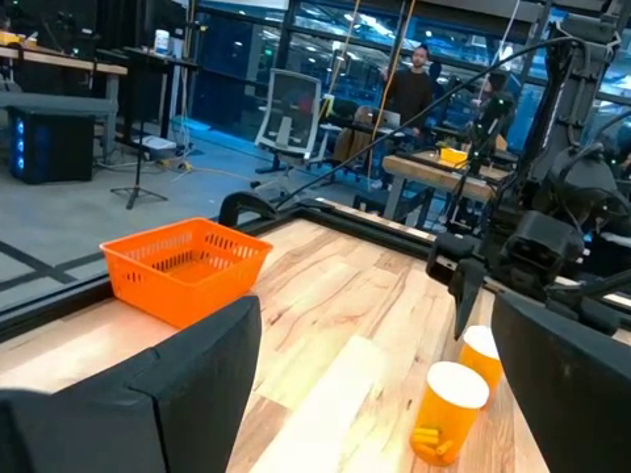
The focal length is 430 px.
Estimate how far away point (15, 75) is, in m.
2.723
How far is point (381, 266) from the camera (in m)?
0.690
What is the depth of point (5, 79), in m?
2.769
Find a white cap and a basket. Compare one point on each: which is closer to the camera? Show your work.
White cap: pixel (454, 381), depth ≈ 31.5 cm
Basket: pixel (186, 264), depth ≈ 50.7 cm
Compare the depths: 31.5 < 50.7
Closer: white cap
